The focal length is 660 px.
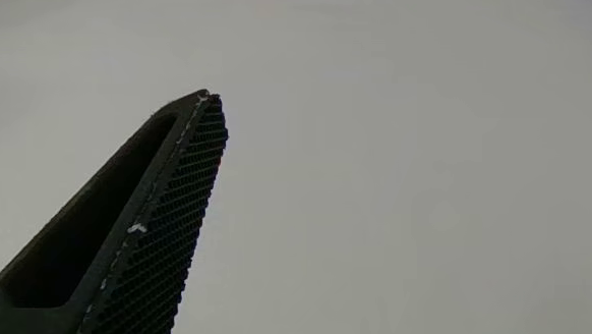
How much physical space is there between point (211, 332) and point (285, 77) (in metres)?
0.167

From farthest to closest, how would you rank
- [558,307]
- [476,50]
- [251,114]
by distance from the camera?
[476,50] → [251,114] → [558,307]

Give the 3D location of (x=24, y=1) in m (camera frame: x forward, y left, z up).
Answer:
(0.471, 0.175, 0.110)

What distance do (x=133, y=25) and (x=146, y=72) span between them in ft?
0.188

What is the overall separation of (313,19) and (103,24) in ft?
0.428

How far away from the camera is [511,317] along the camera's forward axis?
24.5cm

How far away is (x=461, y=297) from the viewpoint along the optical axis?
0.837 ft

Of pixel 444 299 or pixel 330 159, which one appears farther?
pixel 330 159

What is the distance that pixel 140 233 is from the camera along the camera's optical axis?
0.093 meters

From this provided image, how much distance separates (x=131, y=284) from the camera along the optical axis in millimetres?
90

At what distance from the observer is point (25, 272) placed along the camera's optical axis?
0.089 m

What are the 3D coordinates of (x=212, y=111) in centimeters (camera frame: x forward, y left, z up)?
(12.1, 1.4, 1.0)

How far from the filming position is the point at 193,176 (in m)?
0.112

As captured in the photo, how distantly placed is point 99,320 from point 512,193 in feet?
0.803

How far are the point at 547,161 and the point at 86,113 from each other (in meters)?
0.238

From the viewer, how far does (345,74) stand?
0.377m

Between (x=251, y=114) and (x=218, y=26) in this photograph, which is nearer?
(x=251, y=114)

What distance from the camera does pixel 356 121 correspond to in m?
0.344

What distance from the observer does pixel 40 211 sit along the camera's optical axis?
0.316 meters

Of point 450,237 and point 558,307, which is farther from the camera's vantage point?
point 450,237

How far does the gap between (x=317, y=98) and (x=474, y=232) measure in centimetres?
12.4

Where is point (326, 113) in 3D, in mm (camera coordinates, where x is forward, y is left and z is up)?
(352, -17, 28)

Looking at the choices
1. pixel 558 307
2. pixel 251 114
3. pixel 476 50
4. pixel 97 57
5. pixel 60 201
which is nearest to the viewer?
pixel 558 307
